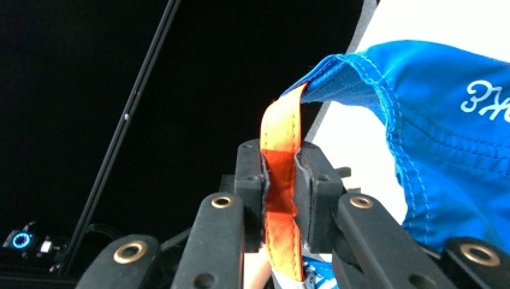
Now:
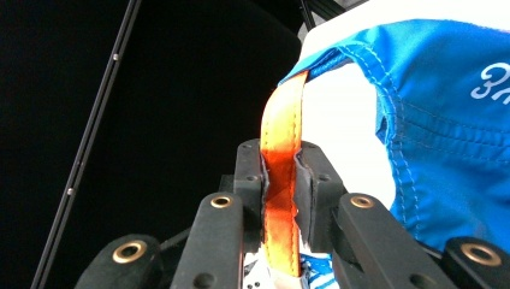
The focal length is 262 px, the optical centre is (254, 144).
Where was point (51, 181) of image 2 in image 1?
[111, 105]
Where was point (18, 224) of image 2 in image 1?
[83, 138]
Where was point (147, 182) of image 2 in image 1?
[192, 121]
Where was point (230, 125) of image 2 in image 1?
[276, 79]
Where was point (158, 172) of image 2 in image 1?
[202, 113]
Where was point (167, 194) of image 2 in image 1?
[208, 135]
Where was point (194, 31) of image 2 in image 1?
out of view
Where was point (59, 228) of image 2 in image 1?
[115, 148]
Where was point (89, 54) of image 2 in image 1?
out of view
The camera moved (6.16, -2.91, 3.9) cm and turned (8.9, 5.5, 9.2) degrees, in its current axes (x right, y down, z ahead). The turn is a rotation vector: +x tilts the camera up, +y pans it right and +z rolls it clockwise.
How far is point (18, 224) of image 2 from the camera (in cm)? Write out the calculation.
Same point in image 1: (83, 138)
Lens distortion: small
Without the rotation = (83, 138) rotated by (-8.9, -5.5, -9.2) degrees = (46, 212)
Disparity in x = 46 − 18 = 28 px
Pixels from centre = 46 − 254 = -208 px
Depth = (focal length × move right − pixels from centre × move ahead) / disparity = (262 × 6.16 − (-208) × 3.9) / 28 = (1613.92 − (-811.2)) / 28 = 2425.12 / 28 = 86.6 cm
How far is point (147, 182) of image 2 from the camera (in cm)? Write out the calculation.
Same point in image 1: (192, 121)
Lens distortion: small
Without the rotation = (192, 121) rotated by (-8.9, -5.5, -9.2) degrees = (165, 174)
Disparity in x = 165 − 147 = 18 px
Pixels from centre = 165 − 254 = -89 px
Depth = (focal length × move right − pixels from centre × move ahead) / disparity = (262 × 6.16 − (-89) × 3.9) / 18 = (1613.92 − (-347.1)) / 18 = 1961.02 / 18 = 108.9 cm
